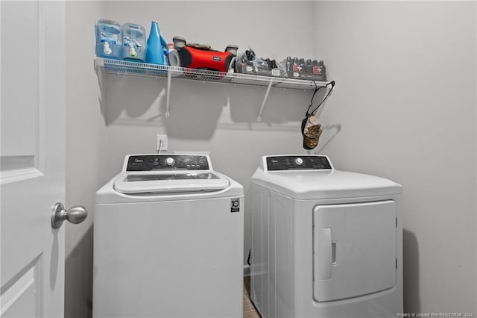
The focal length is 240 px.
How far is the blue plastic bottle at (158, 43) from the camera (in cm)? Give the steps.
Edges: (156, 21), (156, 64)
True size ≈ 29.6 cm
Size in pixels = 64 − 21 = 43 px
Distance from the camera = focal length × true size ÷ size in pixels = 240 × 29.6 ÷ 43 = 165.2 cm
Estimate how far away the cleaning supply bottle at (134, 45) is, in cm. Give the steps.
Edges: (134, 23), (134, 61)
True size ≈ 24.8 cm
Size in pixels = 61 − 23 = 38 px
Distance from the camera = focal length × true size ÷ size in pixels = 240 × 24.8 ÷ 38 = 156.6 cm
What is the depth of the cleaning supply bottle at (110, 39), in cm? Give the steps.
Edges: (108, 19), (108, 58)
True size ≈ 24.2 cm
Size in pixels = 58 − 19 = 39 px
Distance from the camera = focal length × true size ÷ size in pixels = 240 × 24.2 ÷ 39 = 148.9 cm
